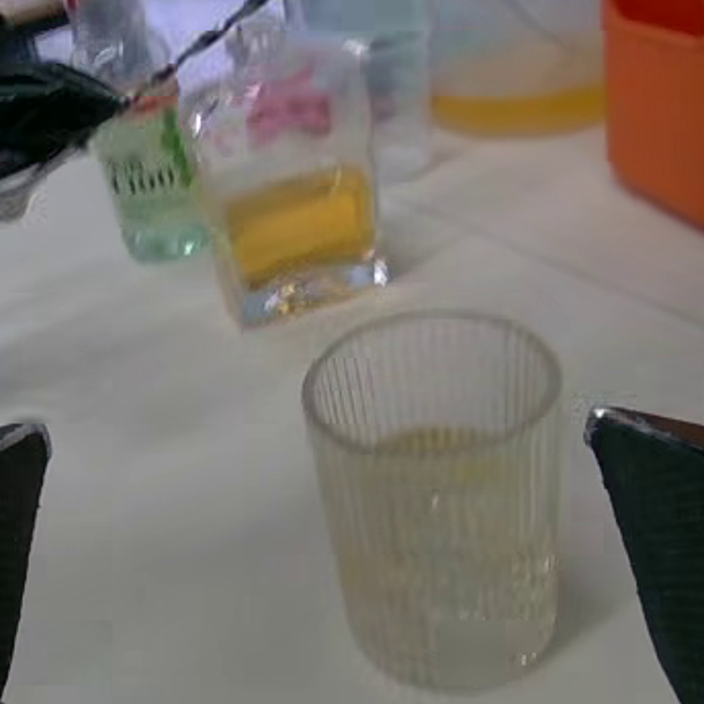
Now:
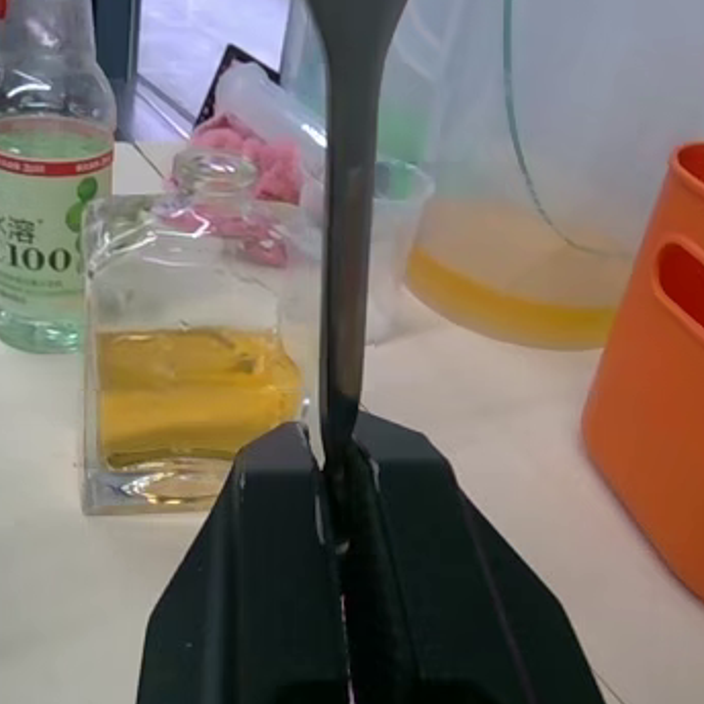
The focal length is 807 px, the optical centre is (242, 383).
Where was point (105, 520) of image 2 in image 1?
[259, 331]
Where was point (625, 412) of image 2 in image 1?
[633, 129]
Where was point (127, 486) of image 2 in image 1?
[266, 303]
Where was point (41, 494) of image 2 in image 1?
[210, 329]
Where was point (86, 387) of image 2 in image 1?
[217, 238]
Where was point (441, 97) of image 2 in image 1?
out of view
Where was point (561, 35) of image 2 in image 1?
out of view
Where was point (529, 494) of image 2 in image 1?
[580, 223]
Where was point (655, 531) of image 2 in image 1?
[685, 204]
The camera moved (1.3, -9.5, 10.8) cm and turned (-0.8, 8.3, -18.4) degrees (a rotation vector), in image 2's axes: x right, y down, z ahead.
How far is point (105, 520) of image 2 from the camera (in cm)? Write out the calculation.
Same point in image 1: (259, 331)
Lens distortion: small
With the camera's turn undone = (259, 331) rotated by (0.8, -8.3, 18.4) degrees = (161, 309)
Parallax in y = 309 − 520 = -211 px
Pixels from centre = 309 − 383 = -74 px
Depth = (focal length × move down − pixels from centre × move ahead) / parallax = (807 × (-9.5) − (-74) × 10.8) / (-211) = (-7666.5 − (-799.2)) / (-211) = -6867.3 / (-211) = 32.5 cm
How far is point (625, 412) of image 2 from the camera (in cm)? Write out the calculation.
Same point in image 1: (633, 129)
Lens distortion: small
With the camera's turn undone = (633, 129) rotated by (0.8, -8.3, 18.4) degrees = (557, 244)
Parallax in y = 244 − 412 = -168 px
Pixels from centre = 244 − 383 = -139 px
Depth = (focal length × move down − pixels from centre × move ahead) / parallax = (807 × (-9.5) − (-139) × 10.8) / (-168) = (-7666.5 − (-1501.2)) / (-168) = -6165.3 / (-168) = 36.7 cm
